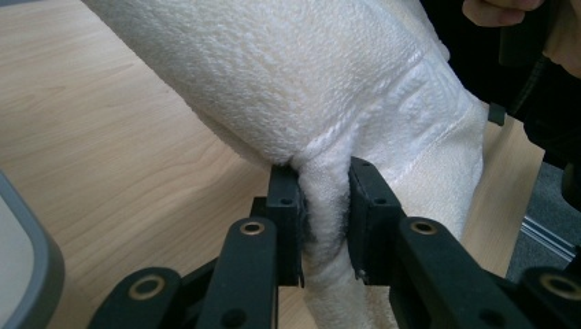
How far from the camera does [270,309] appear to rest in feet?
0.158

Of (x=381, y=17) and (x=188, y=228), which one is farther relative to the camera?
(x=188, y=228)

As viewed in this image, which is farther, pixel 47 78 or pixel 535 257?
pixel 535 257

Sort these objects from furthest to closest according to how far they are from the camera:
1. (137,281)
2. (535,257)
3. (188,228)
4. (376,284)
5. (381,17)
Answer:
(535,257), (188,228), (381,17), (376,284), (137,281)

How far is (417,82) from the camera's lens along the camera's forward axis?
0.396ft

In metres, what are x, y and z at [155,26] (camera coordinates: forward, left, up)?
(0.077, 0.035, 0.036)

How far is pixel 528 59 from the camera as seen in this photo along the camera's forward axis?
20.1cm

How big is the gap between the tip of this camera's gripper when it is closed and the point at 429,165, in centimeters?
5.1

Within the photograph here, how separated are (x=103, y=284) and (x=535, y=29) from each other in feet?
1.043

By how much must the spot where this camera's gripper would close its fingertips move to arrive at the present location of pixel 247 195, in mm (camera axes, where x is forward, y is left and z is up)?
(132, 45, -18)

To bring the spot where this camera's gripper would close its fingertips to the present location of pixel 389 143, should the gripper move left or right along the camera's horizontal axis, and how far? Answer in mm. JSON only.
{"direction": "right", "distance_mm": 30}

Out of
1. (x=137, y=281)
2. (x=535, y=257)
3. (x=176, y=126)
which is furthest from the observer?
(x=535, y=257)

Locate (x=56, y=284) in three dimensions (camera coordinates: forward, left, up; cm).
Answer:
(11.2, 8.9, -4.5)

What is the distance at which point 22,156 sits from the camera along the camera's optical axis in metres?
0.235

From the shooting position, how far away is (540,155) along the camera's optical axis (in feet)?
1.117

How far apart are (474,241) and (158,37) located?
27.4 cm

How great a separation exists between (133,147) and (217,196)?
3.53 inches

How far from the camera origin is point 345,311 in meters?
0.093

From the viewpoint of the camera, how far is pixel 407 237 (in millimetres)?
66

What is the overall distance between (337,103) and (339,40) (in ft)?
0.069

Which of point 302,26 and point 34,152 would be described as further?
point 34,152

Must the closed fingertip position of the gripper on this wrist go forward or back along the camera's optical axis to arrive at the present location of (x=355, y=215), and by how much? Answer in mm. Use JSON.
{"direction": "back", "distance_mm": 28}

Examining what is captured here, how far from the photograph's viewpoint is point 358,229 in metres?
0.083

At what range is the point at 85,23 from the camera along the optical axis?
0.371m

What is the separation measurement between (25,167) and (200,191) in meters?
0.135

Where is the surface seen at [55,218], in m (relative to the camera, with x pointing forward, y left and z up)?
(0.208, 0.166, -0.038)
